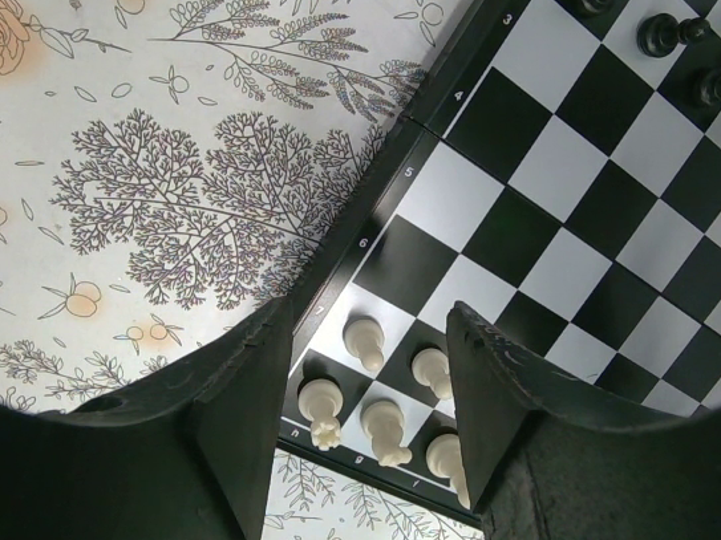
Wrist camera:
1. I'm curious how wide the half-hidden pawn located at x=661, y=33 is. Give it in cm. Reply in plain English.
The half-hidden pawn located at x=661, y=33 is roughly 1.2 cm across.
2. The corner pawn located at x=444, y=458 is how far from the board located at x=553, y=187 in cm? Reply in plain English.
The distance separating the board located at x=553, y=187 and the corner pawn located at x=444, y=458 is roughly 12.3 cm.
